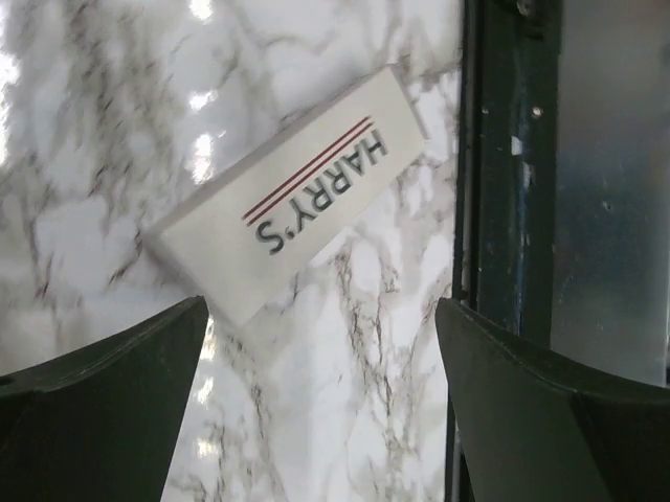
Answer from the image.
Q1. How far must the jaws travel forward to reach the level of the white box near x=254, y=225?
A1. Close to 2.1 inches.

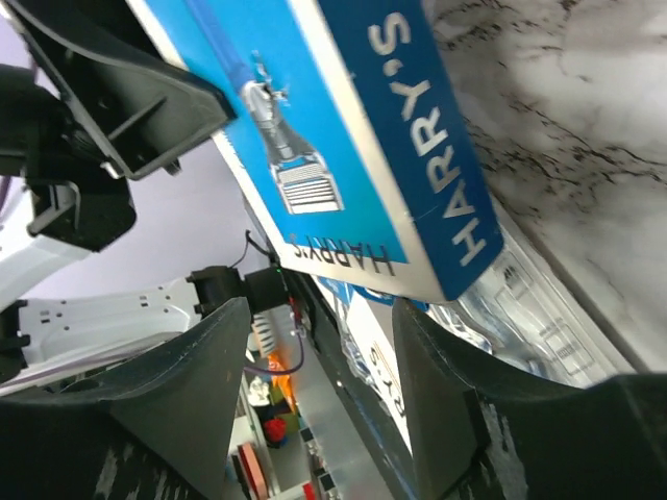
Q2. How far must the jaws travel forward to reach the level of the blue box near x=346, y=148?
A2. Close to 0.9 inches.

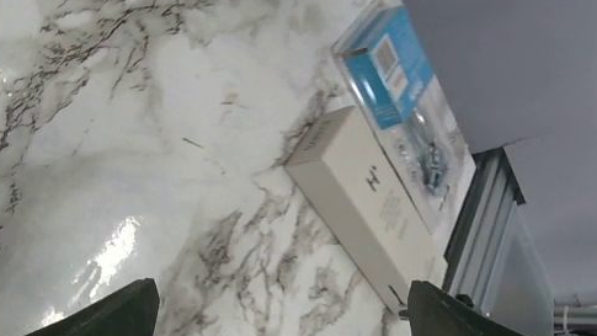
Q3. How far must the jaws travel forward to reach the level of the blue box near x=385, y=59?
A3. Close to 10.5 inches.

